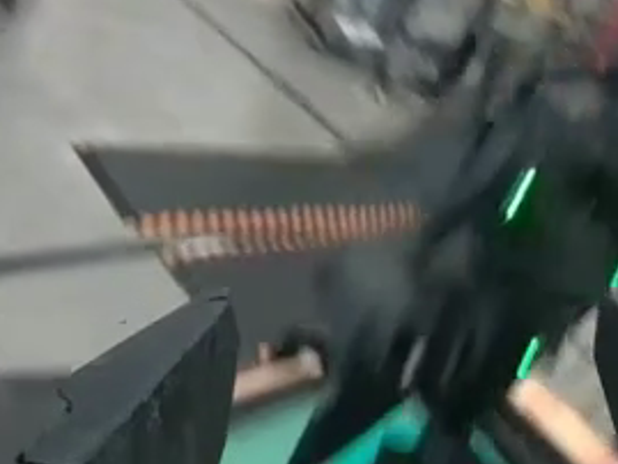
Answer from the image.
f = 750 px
The surface at (210, 212) appears at a camera distance of 252.7 cm.
Between the surface at (426, 403) and the surface at (88, 159), the one lying at greater depth is the surface at (88, 159).
Along the camera's viewing axis, the surface at (387, 460) is 33.0 cm out.
Checking the surface at (586, 166) against the surface at (111, 97), the farther from the camera turns out to be the surface at (111, 97).
Relative to the camera, the surface at (513, 361) sits at a depth of 32.8 cm.
Taking depth into account, the surface at (387, 460) and the surface at (586, 166) are 15.3 cm apart.
Going straight from the surface at (88, 159) to the surface at (426, 403) covers 231.3 cm.
